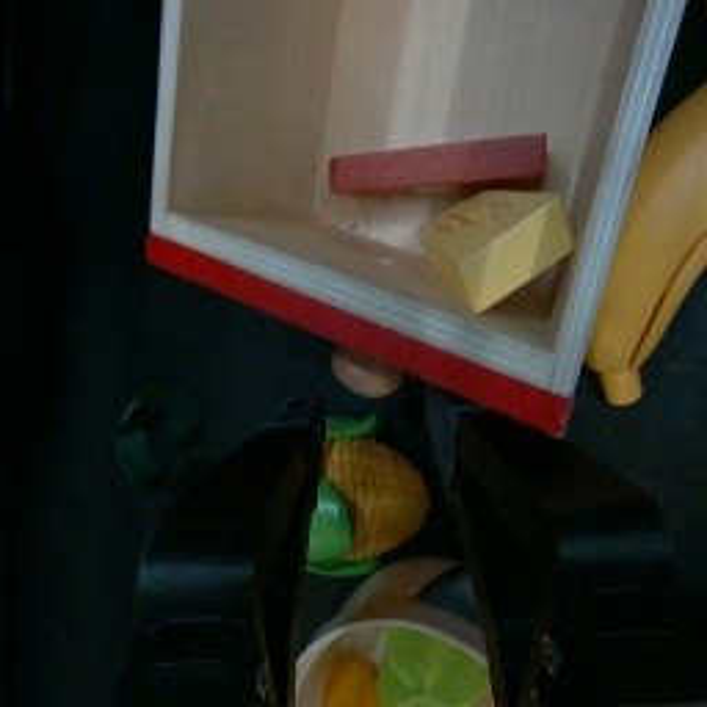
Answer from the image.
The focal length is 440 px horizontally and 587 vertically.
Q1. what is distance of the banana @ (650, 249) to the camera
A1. Close to 0.133 metres.

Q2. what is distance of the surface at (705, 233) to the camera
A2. Close to 0.129 metres.

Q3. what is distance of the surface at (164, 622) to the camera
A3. Close to 0.070 metres.

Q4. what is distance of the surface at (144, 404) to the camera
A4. Close to 0.249 metres.

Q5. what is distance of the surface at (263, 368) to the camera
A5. Close to 0.225 metres.

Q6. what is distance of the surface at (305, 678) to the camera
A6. Close to 0.176 metres.

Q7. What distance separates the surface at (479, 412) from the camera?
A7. Roughly 0.114 metres.

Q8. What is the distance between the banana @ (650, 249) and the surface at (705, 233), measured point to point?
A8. 0.015 metres or so.

